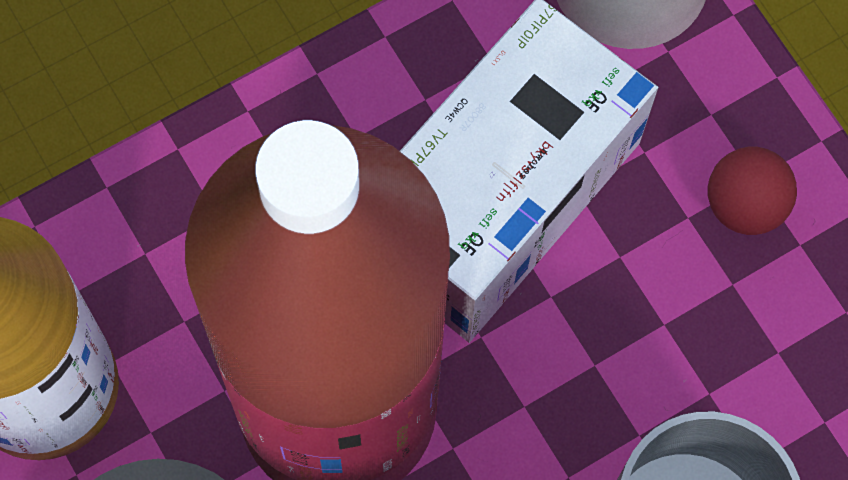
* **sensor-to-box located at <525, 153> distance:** 83 centimeters
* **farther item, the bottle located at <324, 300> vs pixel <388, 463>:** Pixel <388, 463>
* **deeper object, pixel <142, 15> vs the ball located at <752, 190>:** Pixel <142, 15>
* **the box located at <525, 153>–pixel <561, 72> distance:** 4 centimeters
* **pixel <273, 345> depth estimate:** 63 centimeters
